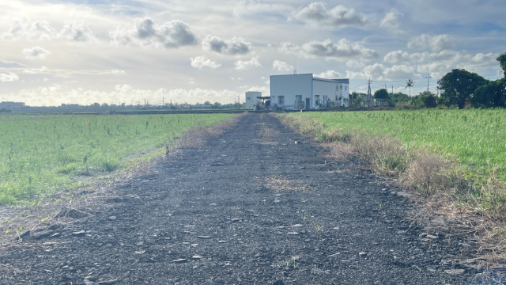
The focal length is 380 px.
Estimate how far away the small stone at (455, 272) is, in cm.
345.5
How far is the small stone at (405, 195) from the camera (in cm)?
632.0
